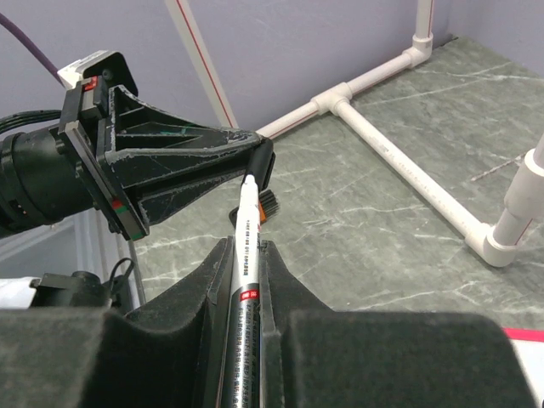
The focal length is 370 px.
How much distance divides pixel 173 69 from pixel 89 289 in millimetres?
339

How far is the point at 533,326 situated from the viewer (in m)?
0.391

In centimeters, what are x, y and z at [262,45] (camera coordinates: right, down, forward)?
(-1.6, -25.5, 59.1)

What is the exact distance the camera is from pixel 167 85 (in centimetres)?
56.4

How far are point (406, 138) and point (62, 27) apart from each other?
50.9 cm

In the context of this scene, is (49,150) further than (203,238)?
No

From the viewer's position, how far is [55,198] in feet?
0.696

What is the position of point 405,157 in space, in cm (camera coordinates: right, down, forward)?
(19.0, -6.6, 52.8)

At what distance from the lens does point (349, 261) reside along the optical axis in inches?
19.02

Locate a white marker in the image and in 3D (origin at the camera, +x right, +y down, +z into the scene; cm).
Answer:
(246,281), at (-0.8, 2.5, 11.8)

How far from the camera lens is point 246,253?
13.0cm

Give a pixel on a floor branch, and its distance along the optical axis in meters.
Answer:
(404,169), 0.524 meters

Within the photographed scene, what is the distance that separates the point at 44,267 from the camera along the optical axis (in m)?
0.600

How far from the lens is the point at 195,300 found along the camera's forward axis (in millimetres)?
85

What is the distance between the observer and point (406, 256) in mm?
470

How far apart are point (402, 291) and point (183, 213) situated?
35.0 cm

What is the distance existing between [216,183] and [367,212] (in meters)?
0.349

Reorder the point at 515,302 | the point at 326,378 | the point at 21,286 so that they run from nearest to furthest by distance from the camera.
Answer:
the point at 326,378 < the point at 21,286 < the point at 515,302

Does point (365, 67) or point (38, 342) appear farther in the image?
point (365, 67)
